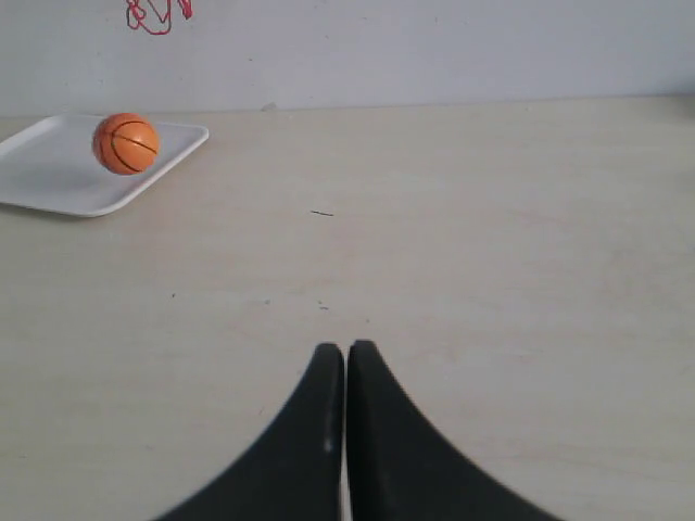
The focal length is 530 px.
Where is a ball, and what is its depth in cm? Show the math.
Location: (126, 143)
Endpoints: (125, 113), (125, 174)
Span in pixels = 174 - 113 = 61 px
Actual span ~ 5.8 cm
Depth = focal length * actual span / span in pixels = 530 * 5.8 / 61 = 50.4 cm
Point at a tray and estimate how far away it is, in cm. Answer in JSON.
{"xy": [45, 174], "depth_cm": 58.8}
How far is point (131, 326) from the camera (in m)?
0.38
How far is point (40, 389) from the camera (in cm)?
33.5
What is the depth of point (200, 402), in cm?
31.8
